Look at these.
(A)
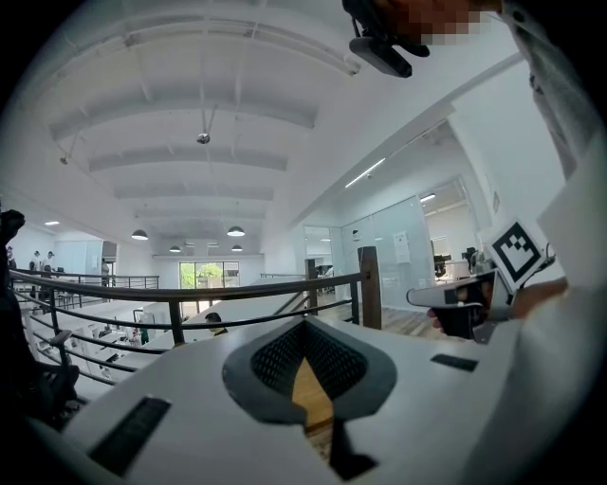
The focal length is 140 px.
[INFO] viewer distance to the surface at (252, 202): 16.9 ft.
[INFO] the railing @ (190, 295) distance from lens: 2.4 ft.
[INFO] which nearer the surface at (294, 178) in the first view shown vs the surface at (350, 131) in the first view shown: The surface at (350, 131) in the first view shown.
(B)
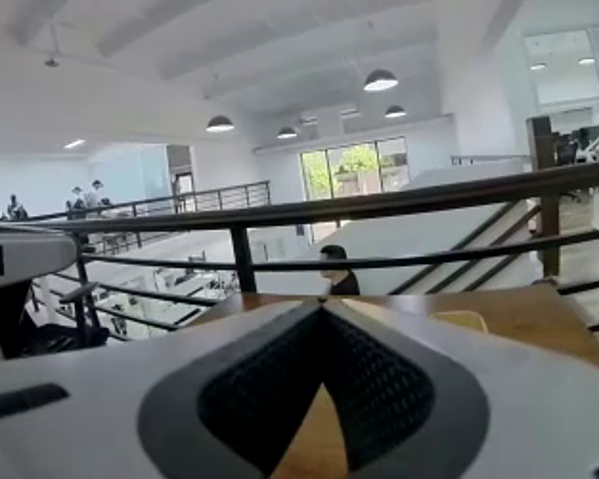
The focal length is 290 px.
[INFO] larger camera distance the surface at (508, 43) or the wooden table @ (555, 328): The surface at (508, 43).
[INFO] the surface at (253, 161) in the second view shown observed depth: 21.1 ft.
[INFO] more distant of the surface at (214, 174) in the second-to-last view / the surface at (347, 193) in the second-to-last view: The surface at (347, 193) in the second-to-last view.
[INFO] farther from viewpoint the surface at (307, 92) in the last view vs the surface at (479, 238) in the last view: The surface at (307, 92) in the last view.
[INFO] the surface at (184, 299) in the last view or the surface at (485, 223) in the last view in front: The surface at (184, 299) in the last view.
